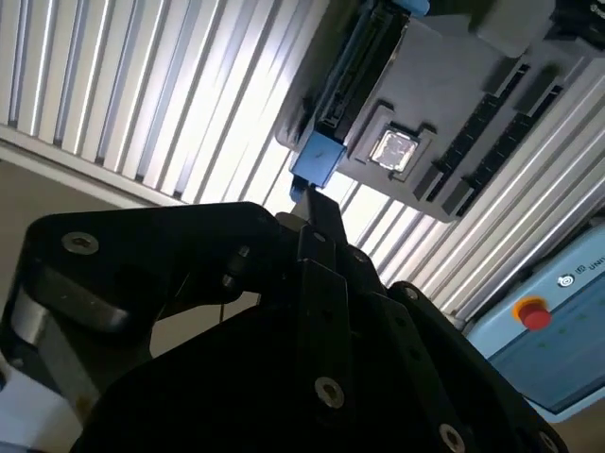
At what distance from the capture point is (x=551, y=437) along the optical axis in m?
0.081

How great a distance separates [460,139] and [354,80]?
19.4 centimetres

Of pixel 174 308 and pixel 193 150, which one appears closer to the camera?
pixel 174 308

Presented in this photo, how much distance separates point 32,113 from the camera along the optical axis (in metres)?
0.344

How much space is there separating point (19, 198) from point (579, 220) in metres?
0.597

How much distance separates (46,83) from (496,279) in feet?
1.669

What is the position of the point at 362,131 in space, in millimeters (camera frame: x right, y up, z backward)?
(55, 85, -337)

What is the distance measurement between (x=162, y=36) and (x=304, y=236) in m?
0.281

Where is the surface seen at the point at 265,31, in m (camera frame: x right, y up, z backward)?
(-0.031, 0.162, -0.310)

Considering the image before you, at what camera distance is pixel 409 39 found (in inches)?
12.08

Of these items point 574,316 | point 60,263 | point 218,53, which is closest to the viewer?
point 60,263

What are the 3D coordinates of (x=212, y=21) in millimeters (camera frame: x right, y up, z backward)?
(-74, 170, -307)

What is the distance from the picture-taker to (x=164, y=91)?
1.095 ft

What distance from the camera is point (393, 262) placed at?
1.395ft

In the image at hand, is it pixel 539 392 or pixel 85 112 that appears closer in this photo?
pixel 85 112

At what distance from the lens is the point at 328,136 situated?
0.643ft

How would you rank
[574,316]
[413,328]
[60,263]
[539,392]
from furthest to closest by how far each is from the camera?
[539,392] → [574,316] → [413,328] → [60,263]

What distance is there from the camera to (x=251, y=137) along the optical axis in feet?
1.162

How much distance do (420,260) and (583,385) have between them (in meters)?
0.295

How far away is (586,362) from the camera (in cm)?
46.3

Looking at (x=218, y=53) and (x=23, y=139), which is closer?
(x=218, y=53)

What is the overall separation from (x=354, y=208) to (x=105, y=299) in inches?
13.36

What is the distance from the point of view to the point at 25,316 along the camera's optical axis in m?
0.070
